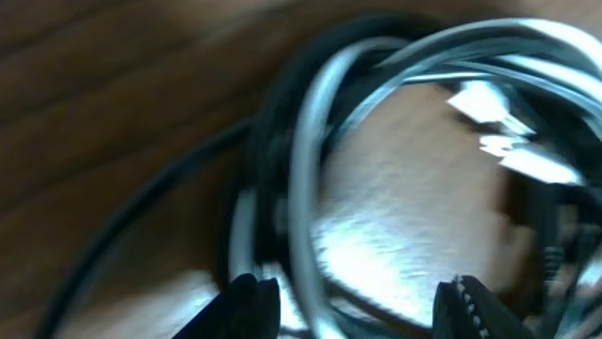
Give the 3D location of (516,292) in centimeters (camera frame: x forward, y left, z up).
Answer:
(14.7, -6.9, -4.0)

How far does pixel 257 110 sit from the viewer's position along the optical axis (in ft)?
0.355

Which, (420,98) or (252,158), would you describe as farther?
(420,98)

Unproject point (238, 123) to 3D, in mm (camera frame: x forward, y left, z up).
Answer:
(108, 13, 10)

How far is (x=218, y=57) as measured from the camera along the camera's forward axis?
0.103m

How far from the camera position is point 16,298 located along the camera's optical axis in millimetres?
101

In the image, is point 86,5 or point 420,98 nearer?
point 86,5

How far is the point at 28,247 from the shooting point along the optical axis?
100mm

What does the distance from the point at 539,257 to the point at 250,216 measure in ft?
0.291

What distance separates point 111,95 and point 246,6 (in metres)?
0.033

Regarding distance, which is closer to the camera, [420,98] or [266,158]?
[266,158]

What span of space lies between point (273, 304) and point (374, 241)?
0.125 feet

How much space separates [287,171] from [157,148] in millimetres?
28

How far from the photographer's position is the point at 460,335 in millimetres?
83

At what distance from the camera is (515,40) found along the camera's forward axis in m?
0.104

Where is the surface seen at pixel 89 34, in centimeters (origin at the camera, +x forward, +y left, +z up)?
(9.5, 4.0, 2.6)

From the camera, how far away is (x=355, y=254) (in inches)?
4.91

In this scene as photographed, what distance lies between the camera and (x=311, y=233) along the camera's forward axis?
96 millimetres

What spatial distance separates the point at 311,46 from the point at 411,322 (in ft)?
0.269

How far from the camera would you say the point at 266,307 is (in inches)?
3.77

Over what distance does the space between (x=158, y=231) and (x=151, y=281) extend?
0.011 meters
